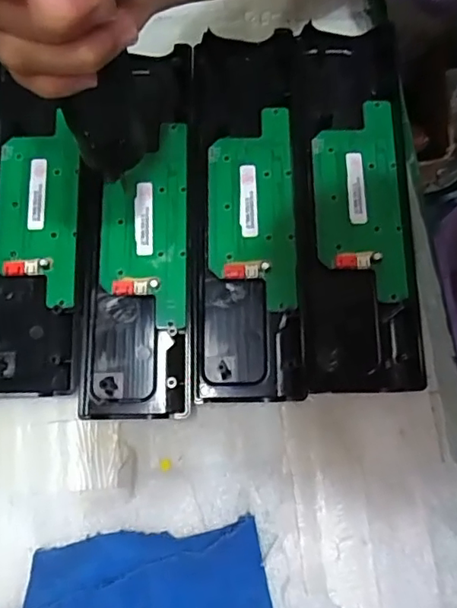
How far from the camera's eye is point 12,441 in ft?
1.119

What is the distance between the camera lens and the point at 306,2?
1.270 ft

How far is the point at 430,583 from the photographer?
1.033ft

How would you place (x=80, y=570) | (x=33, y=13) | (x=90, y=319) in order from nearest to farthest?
(x=33, y=13) → (x=80, y=570) → (x=90, y=319)

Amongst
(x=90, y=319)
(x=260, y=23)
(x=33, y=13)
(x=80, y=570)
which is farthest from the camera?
(x=260, y=23)

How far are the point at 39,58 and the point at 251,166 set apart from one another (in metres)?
0.187

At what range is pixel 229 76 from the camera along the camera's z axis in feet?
1.240

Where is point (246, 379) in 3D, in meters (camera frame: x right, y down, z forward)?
(0.011, 0.046, 0.340)

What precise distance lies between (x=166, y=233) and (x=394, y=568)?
0.240 m

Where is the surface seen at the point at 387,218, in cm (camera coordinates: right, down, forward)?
(10.1, -5.4, 35.1)

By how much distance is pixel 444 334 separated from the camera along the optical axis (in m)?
0.348

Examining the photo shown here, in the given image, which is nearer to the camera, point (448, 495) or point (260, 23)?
point (448, 495)

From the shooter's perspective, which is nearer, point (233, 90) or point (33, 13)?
point (33, 13)

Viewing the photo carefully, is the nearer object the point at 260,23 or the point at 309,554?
the point at 309,554

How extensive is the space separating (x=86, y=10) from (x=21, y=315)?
218 millimetres

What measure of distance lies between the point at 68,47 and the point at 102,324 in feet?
0.628

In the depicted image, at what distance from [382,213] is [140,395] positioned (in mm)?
190

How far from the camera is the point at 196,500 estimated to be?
0.329 m

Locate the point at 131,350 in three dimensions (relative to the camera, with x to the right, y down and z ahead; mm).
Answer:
(-61, 29, 347)

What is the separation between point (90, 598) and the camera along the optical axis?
0.309 metres

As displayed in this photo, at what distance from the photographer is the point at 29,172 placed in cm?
36.6

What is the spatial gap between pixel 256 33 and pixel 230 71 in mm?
37

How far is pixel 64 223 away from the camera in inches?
14.11
